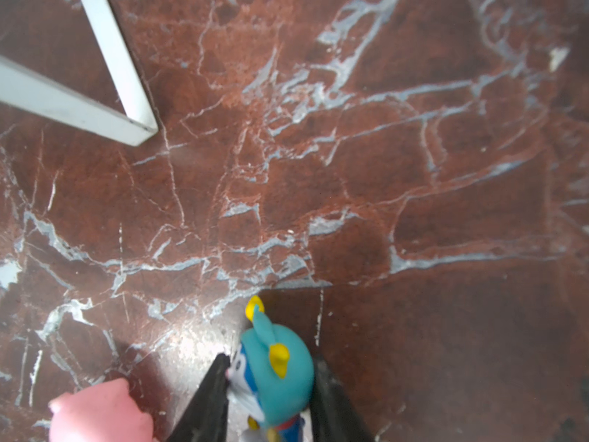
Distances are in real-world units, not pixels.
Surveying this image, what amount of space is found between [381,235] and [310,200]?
28 millimetres

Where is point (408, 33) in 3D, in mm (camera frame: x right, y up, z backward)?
(39, 60, -91)

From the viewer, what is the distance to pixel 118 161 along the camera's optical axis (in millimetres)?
109

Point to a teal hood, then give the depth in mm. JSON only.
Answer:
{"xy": [278, 367], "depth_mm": 73}

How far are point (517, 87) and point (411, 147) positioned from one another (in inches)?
1.33

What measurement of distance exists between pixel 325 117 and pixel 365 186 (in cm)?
2.9

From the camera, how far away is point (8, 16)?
0.116 meters

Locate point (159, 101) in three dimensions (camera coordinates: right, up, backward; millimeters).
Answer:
(-60, 50, -105)

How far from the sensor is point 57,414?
0.292 ft

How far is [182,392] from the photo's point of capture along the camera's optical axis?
10.6 cm

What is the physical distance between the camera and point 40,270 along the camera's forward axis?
11.7cm

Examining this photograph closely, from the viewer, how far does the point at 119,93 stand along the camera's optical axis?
0.106 meters

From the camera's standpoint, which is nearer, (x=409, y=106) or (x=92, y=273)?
(x=409, y=106)

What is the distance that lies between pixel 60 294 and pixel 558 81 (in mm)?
217

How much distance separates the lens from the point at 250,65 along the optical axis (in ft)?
0.325

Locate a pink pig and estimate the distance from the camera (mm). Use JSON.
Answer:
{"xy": [102, 413], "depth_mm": 91}

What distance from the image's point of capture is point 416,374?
0.094 meters

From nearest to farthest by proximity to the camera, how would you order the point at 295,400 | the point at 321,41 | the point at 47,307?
the point at 295,400 < the point at 321,41 < the point at 47,307
